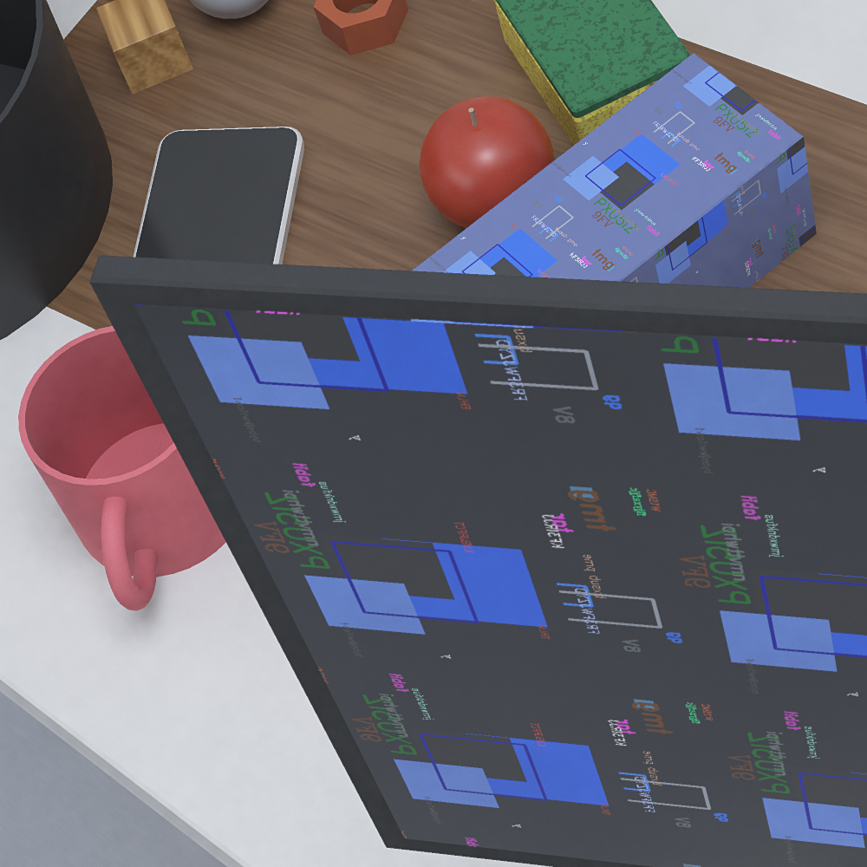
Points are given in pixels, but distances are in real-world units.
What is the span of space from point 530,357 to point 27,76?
61.3cm

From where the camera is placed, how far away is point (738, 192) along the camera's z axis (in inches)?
43.63

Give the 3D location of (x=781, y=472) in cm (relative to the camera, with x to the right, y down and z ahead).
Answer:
(8.3, 0.9, 62.4)

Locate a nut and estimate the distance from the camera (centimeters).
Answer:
(361, 24), 127.2 centimeters

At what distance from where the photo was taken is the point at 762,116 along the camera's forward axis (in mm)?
1124

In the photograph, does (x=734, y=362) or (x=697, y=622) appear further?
(x=697, y=622)

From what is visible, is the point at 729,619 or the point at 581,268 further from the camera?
the point at 581,268

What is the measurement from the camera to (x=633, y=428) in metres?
0.62

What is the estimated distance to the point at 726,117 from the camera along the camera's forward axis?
112.7 centimetres

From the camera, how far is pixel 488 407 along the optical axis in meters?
0.63

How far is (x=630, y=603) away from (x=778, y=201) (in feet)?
1.55

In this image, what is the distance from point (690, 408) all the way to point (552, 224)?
514 mm

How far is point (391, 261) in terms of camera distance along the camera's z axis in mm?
1212

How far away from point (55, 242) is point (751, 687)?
587 mm

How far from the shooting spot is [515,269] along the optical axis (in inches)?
43.53

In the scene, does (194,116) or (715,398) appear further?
(194,116)

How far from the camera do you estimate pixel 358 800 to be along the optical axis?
3.488 ft

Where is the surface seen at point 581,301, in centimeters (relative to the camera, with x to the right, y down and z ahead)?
(3.3, -3.0, 58.3)
